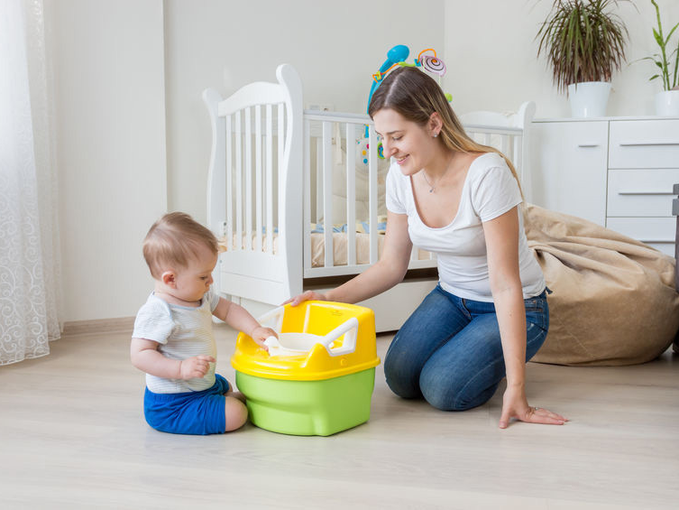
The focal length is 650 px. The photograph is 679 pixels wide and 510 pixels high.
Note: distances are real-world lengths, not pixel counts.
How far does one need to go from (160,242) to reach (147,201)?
1282 mm

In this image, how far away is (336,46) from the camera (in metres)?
3.01

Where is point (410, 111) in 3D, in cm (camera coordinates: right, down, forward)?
(15, -30, 134)

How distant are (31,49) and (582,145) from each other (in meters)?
2.21

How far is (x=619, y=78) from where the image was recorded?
10.4 ft

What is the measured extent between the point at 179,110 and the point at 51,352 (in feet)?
3.46

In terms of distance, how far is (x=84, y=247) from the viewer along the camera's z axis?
7.84ft

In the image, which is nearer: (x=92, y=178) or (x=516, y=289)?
(x=516, y=289)

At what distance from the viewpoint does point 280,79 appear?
196 cm

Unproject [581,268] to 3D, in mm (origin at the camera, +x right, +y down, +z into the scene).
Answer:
(723, 41, 1924)

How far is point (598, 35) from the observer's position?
2.92m

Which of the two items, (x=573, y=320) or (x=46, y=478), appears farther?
(x=573, y=320)

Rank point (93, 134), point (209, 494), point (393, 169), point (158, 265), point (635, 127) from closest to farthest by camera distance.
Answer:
point (209, 494) → point (158, 265) → point (393, 169) → point (93, 134) → point (635, 127)

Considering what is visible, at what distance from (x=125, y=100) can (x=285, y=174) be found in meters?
0.80

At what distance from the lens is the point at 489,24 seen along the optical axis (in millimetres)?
3332

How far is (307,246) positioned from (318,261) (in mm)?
97

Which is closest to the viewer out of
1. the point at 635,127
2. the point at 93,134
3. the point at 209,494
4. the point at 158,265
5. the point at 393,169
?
the point at 209,494

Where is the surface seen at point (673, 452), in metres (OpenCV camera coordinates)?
(0.63, 0.37, 1.21)

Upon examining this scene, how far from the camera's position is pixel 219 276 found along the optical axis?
249cm

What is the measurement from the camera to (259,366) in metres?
1.28

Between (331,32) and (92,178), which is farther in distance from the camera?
(331,32)

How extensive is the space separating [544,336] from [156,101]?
168cm

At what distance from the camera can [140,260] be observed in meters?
2.48
